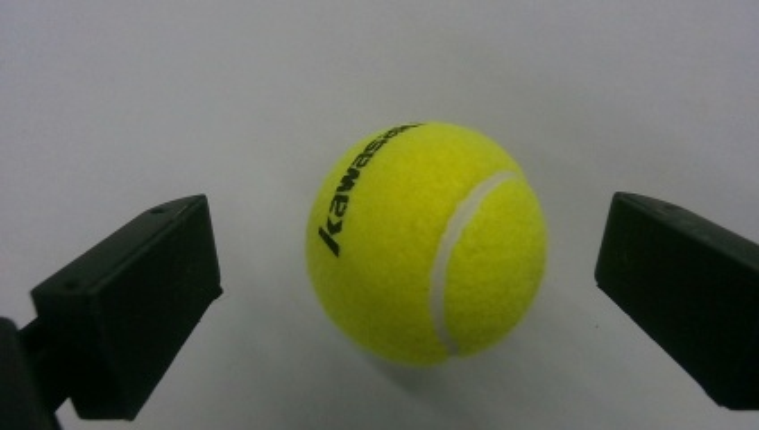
Measured from the camera, the ball is 8.5 centimetres away.
The span of the ball from edge to edge is 6.2 centimetres.
